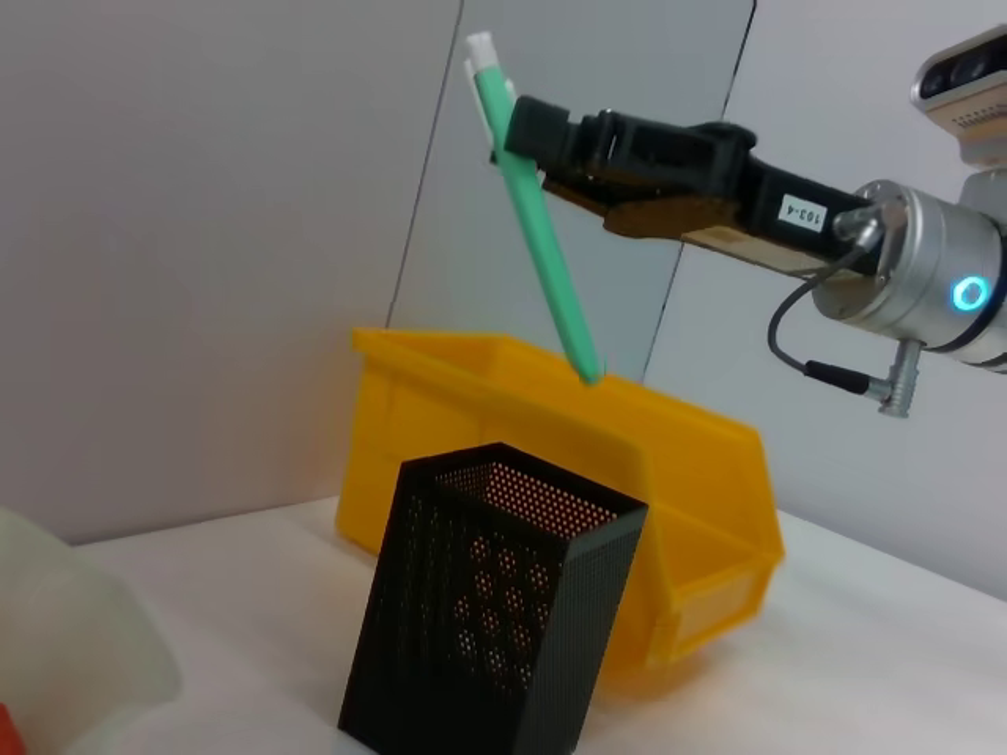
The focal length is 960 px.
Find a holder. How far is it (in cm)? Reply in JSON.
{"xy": [488, 614], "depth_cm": 32.8}
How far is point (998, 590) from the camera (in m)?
0.787
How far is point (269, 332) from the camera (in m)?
0.513
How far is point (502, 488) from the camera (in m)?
0.398
